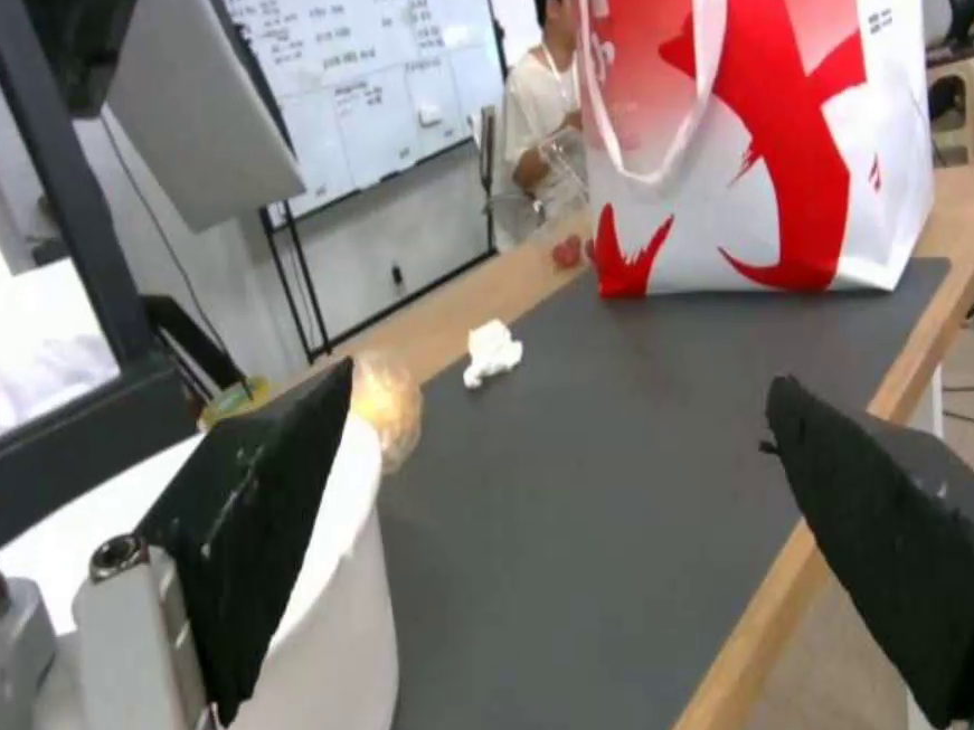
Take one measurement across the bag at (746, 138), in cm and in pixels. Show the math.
True size: about 30.8 cm
Endpoints: (586, 143), (929, 134)
Size in pixels = sqrt((929 - 586)^2 + (143 - 134)^2) = 343 px
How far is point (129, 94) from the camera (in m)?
1.560
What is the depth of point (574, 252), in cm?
79.9
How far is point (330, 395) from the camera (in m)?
0.116
